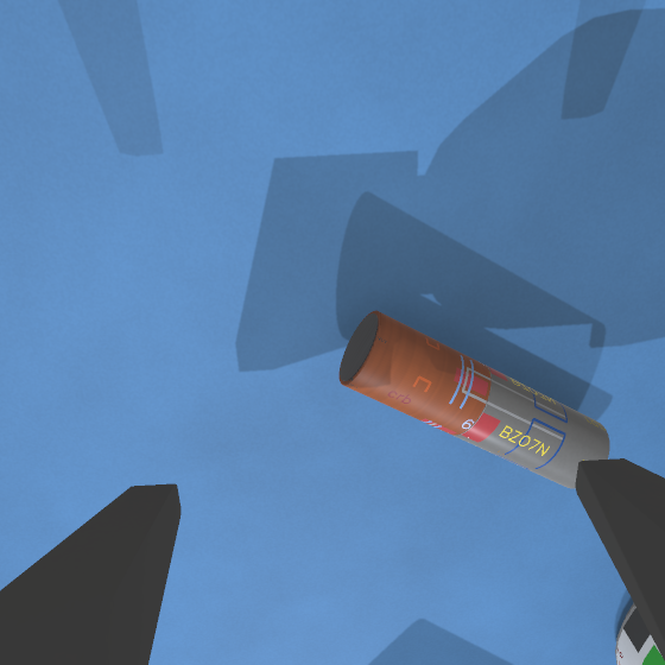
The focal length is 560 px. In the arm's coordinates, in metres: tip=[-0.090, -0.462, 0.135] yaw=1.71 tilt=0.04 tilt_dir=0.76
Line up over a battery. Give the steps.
Battery: at (469, 399)
Going straight down, the gripper lands at: (358, 389)
Offset right in the image ≈ 0.022 m
Offset up in the image ≈ 0.006 m
Image right, in the arm's axes = (cos(yaw), sin(yaw)) = (cos(1.71), sin(1.71)) = (-0.139, 0.990)
Image up, in the arm's axes = (-sin(yaw), cos(yaw)) = (-0.990, -0.139)
Move = offset right × image right + offset up × image up = 0.022 × (-0.139, 0.990) + 0.006 × (-0.990, -0.139) = (-0.009, 0.021) m
Goal = tip + move = (-0.090, -0.462) + (-0.009, 0.021) = (-0.099, -0.441) m
Distance to move = √((-0.009)² + 0.021²) = 0.023 m
Lined up already (within 0.02 m)? 0.023 ≥ 0.02, so no
